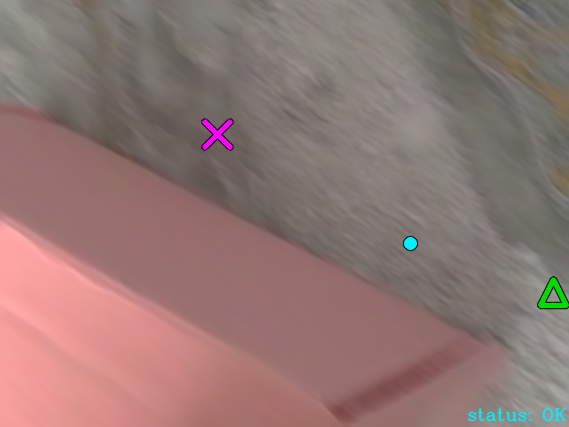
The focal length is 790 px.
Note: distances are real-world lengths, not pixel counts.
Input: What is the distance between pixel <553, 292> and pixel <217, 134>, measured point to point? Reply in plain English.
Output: Around 97 millimetres, point to point.
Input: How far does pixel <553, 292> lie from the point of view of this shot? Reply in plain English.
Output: Looks like 182 millimetres.
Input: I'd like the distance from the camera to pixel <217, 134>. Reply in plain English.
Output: That's 220 millimetres.
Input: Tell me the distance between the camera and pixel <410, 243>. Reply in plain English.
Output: 196 millimetres, roughly.
